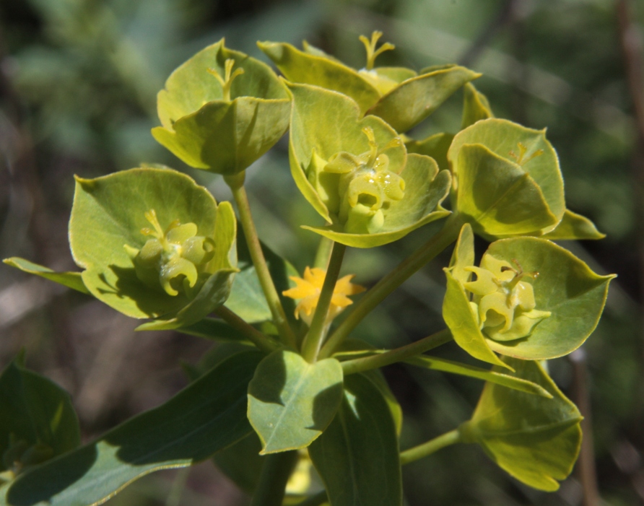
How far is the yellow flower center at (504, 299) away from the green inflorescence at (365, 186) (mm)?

17 millimetres

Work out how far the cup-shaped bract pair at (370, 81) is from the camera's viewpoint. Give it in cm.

10.5 centimetres

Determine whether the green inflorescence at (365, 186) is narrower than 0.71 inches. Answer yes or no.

yes

